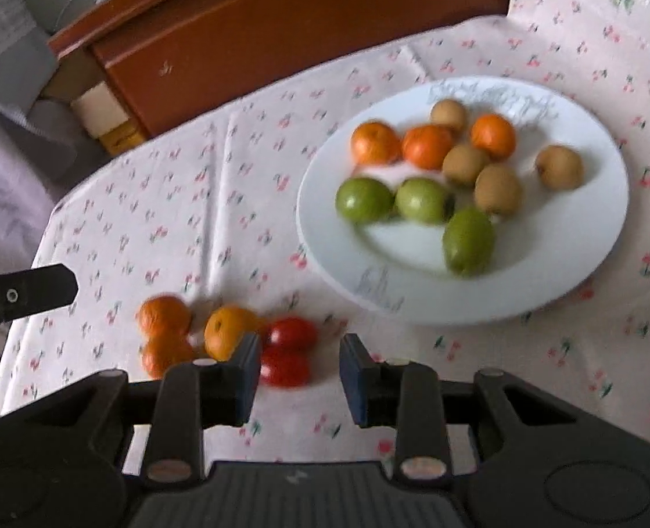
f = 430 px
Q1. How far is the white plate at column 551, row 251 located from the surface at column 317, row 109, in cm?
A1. About 23.7 centimeters

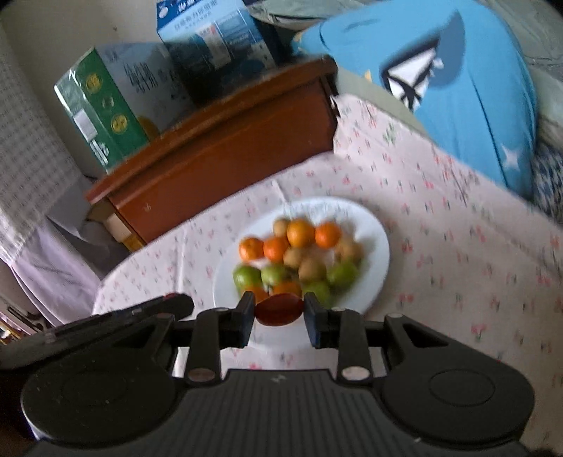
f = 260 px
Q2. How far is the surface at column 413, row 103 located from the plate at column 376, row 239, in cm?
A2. About 14.2 centimeters

